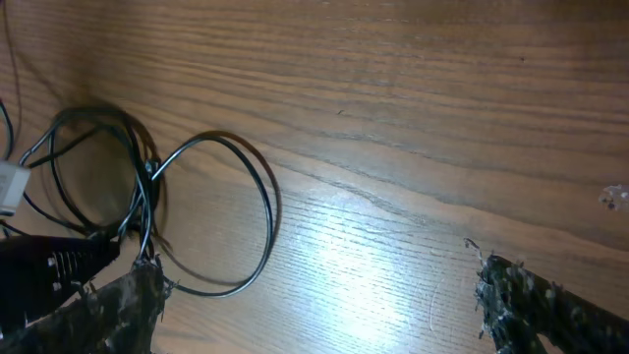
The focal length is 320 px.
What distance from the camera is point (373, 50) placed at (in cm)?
20.3

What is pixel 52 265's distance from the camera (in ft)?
0.84

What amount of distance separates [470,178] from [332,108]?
101mm

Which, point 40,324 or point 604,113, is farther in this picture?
point 604,113

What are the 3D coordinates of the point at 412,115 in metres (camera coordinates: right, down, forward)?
(0.065, -0.039, 0.205)

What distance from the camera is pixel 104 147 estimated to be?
0.31m

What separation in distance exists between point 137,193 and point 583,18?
0.35m

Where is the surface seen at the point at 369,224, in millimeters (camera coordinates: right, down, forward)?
(43, 36, 236)

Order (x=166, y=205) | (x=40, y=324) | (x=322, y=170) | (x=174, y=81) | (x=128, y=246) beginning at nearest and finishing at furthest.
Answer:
(x=40, y=324)
(x=322, y=170)
(x=174, y=81)
(x=166, y=205)
(x=128, y=246)

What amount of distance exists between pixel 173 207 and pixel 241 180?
0.09 m

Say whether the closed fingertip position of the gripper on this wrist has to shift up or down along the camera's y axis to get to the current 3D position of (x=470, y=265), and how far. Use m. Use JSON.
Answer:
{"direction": "down", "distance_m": 0.027}

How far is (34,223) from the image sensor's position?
394mm

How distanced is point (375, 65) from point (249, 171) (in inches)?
5.00

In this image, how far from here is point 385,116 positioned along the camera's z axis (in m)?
0.21

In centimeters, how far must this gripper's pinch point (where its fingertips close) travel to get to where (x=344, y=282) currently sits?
17.2

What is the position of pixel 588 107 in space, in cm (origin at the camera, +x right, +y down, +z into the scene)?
(15.1, -3.7, 17.2)

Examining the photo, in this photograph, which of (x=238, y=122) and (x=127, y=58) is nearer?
(x=238, y=122)

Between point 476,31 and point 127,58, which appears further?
point 127,58

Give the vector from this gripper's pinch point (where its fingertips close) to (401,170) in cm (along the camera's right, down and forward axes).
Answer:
(6.1, -3.8, 12.2)

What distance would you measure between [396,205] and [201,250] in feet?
0.62

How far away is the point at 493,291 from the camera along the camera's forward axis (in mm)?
87

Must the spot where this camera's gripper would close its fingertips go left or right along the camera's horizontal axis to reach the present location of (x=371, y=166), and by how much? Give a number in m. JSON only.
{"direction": "right", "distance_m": 0.042}

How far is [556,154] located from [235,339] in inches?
12.36

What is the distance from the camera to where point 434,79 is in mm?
195

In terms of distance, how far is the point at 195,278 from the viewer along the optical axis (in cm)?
31.7

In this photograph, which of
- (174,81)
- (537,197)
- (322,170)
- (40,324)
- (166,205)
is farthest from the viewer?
(166,205)

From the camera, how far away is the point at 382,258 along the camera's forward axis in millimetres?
239
